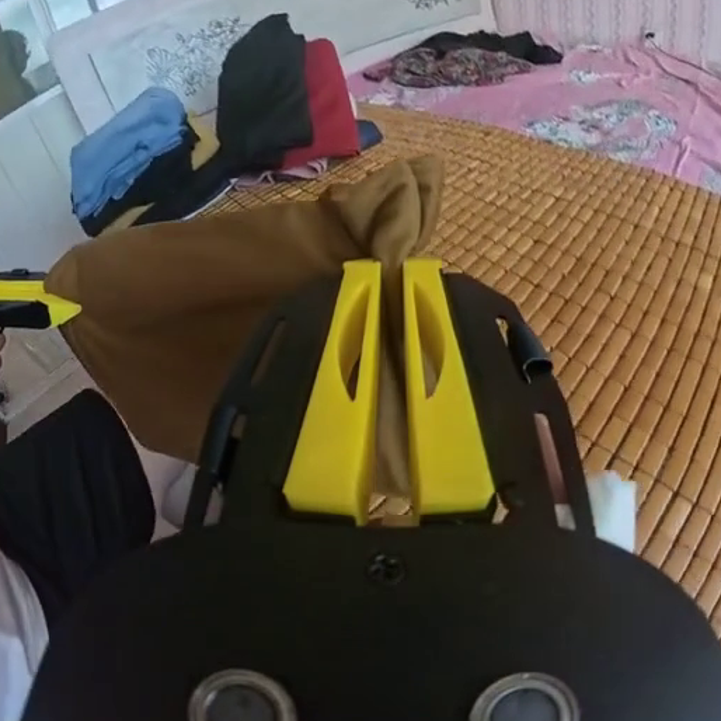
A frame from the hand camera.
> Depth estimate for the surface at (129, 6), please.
24.9 in
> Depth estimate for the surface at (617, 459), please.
12.3 in
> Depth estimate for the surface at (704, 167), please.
19.4 in
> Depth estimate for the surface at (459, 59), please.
36.2 in
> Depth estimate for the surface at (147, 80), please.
31.1 in
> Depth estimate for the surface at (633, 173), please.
20.6 in
